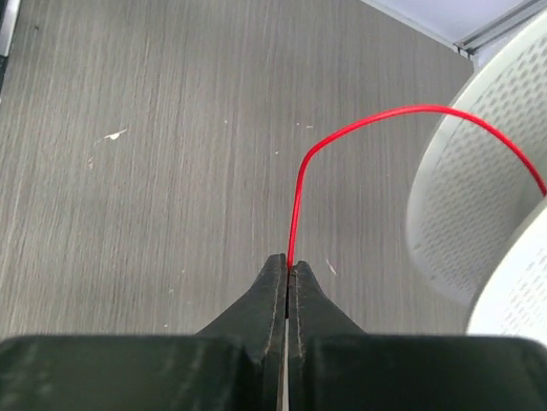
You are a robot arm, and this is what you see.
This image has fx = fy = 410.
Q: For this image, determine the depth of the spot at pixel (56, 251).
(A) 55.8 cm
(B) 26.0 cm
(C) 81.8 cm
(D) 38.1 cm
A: (D)
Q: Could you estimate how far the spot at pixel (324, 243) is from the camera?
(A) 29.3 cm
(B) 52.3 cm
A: (B)
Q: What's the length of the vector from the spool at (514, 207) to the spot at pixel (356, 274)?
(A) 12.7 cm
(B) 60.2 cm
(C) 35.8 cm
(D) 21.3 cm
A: (C)
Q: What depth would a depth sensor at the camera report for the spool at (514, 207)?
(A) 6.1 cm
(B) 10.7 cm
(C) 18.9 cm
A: (C)
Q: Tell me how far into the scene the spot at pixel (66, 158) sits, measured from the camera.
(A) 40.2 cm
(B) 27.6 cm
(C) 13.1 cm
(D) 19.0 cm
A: (A)
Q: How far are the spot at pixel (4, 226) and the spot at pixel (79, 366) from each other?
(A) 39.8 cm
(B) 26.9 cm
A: (A)
